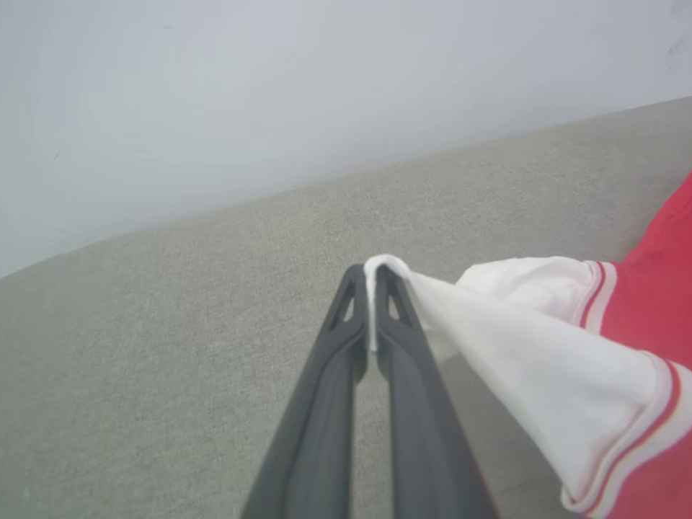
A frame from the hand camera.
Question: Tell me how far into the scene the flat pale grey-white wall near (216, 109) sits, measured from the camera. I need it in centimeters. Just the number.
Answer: 51.0

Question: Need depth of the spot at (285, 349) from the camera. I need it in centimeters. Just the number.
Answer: 24.7

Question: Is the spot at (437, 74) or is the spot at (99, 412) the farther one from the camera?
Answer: spot at (437, 74)

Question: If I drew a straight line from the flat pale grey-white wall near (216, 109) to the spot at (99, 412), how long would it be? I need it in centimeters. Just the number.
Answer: 41.1

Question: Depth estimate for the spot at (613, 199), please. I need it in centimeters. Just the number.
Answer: 29.3

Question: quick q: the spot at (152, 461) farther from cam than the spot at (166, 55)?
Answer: No.

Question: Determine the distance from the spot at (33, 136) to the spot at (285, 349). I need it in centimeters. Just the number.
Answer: 50.1

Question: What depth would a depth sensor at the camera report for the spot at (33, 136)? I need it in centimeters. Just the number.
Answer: 49.3

